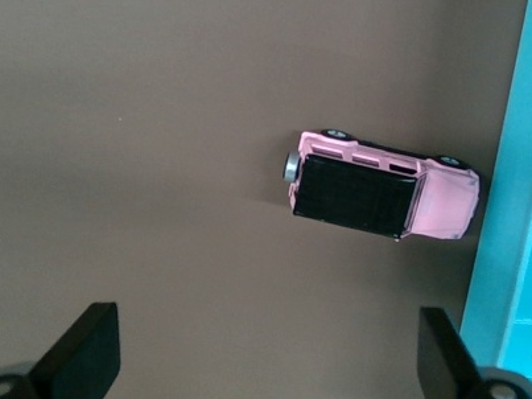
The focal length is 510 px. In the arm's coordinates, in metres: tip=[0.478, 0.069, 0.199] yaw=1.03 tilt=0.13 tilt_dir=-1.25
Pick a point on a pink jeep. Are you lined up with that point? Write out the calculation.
Pink jeep: at (349, 181)
Spot straight below the gripper: (307, 175)
Error right in the image ≈ 0.025 m
Error up in the image ≈ -0.003 m
Image right, in the arm's axes = (cos(yaw), sin(yaw)) = (cos(1.03), sin(1.03)) = (0.515, 0.857)
Image up, in the arm's axes = (-sin(yaw), cos(yaw)) = (-0.857, 0.515)
Move = error right · image right + error up · image up = 0.025 · (0.515, 0.857) + (-0.003) · (-0.857, 0.515) = (0.015, 0.020) m
Target = tip + move = (0.478, 0.069) + (0.015, 0.020) = (0.493, 0.089) m
Distance to move = √(0.015² + 0.020²) = 0.025 m
Lined up (within 0.02 m)? 0.025 ≥ 0.02, so no
